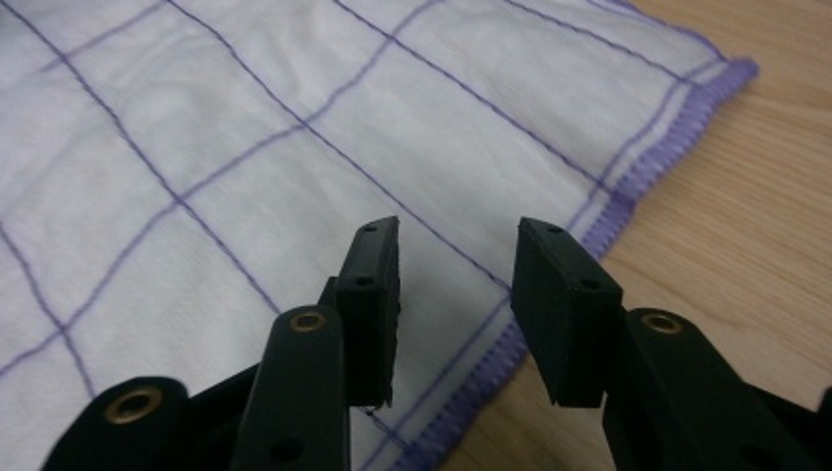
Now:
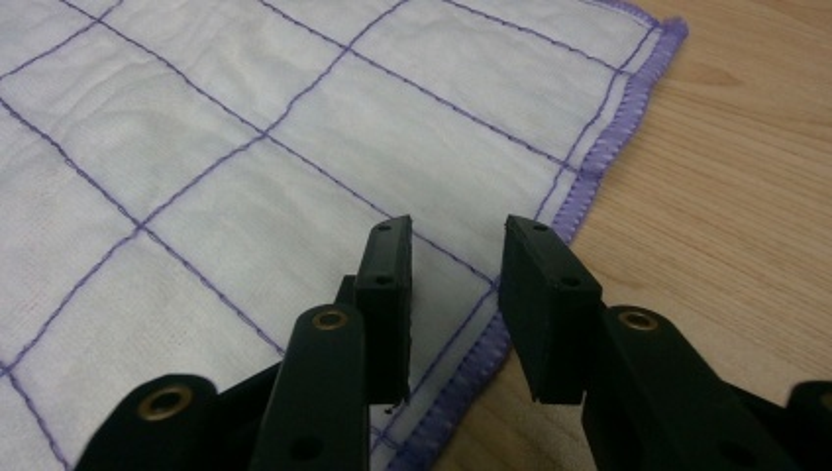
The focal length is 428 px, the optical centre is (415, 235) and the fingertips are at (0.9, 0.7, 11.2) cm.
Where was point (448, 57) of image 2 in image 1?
[492, 51]
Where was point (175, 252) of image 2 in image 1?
[211, 230]
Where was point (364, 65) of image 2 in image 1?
[406, 56]
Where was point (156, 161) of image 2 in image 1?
[199, 138]
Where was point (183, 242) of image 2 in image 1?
[219, 221]
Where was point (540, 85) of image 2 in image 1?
[588, 89]
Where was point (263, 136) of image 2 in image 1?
[303, 125]
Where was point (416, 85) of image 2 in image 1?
[457, 81]
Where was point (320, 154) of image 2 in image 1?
[356, 148]
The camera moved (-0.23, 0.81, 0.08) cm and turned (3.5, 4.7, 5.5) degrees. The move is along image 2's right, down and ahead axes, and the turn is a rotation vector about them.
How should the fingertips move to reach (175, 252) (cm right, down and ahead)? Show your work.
In image 1: (211, 230)
Lens distortion: small
With the camera's turn undone = (211, 230) rotated by (-3.5, -4.7, -5.5) degrees = (167, 279)
Shift in y = 279 - 252 = 27 px
Pixels from centre = 279 - 235 = 44 px
Depth = (focal length * move down - pixels from centre * move ahead) / shift = (428 * 0.81 - 44 * 0.08) / 27 = (346.68 - 3.52) / 27 = 343.16 / 27 = 12.7 cm
Right of the camera = (x - centre x) * depth / focal length = (175 - 415) * 12.7 / 428 = -7.1 cm
Down from the camera = (y - centre y) * depth / focal length = (252 - 235) * 12.7 / 428 = 0.5 cm
Offset = (right, down, depth) - fingertips = (-7.1, 0.5, 12.7) - (0.9, 0.7, 11.2) = (-8.0, -0.2, 1.5) cm
Between the fingers? no
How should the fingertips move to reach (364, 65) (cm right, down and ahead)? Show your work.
In image 1: (406, 56)
Lens distortion: small
With the camera's turn undone = (406, 56) rotated by (-3.5, -4.7, -5.5) degrees = (356, 88)
Shift in y = 88 - 65 = 23 px
Pixels from centre = 88 - 235 = -147 px
Depth = (focal length * move down - pixels from centre * move ahead) / shift = (428 * 0.81 - (-147) * 0.08) / 23 = (346.68 - (-11.76)) / 23 = 358.44 / 23 = 15.6 cm
Right of the camera = (x - centre x) * depth / focal length = (364 - 415) * 15.6 / 428 = -1.9 cm
Down from the camera = (y - centre y) * depth / focal length = (65 - 235) * 15.6 / 428 = -6.2 cm
Offset = (right, down, depth) - fingertips = (-1.9, -6.2, 15.6) - (0.9, 0.7, 11.2) = (-2.8, -6.9, 4.4) cm
Between the fingers? no
